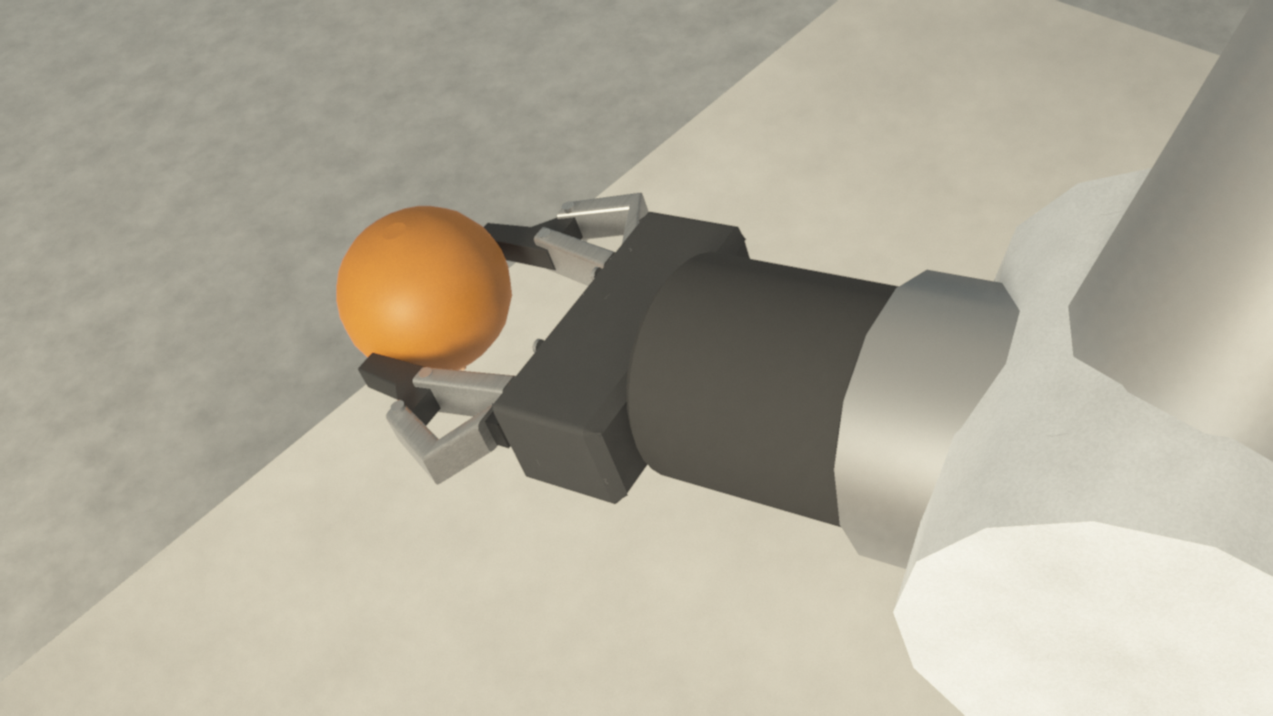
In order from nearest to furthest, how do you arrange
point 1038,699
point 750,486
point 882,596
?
point 1038,699 < point 750,486 < point 882,596

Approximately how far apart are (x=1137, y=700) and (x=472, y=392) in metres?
0.216

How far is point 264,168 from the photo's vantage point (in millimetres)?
2526

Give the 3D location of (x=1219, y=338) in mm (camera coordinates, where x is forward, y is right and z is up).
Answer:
(305, 121, 4)

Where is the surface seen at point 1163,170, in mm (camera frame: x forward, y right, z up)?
(321, 115, 41)

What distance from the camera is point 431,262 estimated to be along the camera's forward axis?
1.568 feet

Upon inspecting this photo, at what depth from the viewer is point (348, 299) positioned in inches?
19.15

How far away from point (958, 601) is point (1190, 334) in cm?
8.1

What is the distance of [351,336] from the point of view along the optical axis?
496mm

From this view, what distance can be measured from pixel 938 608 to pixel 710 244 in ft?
0.513

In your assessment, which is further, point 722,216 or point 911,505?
point 722,216

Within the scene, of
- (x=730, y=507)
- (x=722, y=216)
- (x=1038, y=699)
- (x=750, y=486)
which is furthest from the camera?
(x=722, y=216)

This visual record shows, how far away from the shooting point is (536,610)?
756mm

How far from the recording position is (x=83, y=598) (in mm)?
1944

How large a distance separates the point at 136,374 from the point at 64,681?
5.025 feet

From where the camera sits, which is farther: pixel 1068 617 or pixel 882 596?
pixel 882 596

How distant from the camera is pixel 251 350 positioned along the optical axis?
2.223 metres

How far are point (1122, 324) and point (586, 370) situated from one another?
0.539ft

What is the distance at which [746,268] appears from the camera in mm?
424

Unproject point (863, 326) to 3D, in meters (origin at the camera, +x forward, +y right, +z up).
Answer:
(0.389, 0.060, 0.008)

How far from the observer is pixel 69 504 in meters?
2.060

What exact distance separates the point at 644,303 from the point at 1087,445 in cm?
16.6

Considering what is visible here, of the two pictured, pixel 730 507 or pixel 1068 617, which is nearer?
pixel 1068 617
